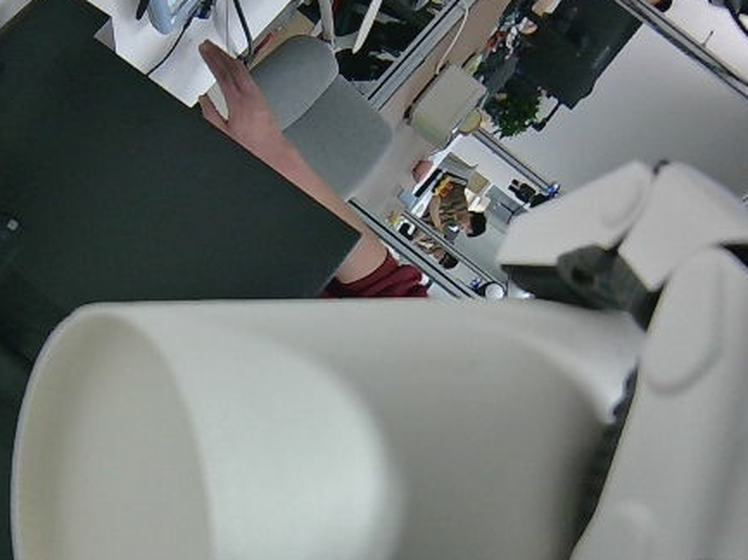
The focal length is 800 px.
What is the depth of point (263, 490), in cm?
8.8
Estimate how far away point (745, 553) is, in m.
0.087
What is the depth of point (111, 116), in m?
0.701
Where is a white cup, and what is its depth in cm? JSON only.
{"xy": [282, 503], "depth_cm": 8.8}
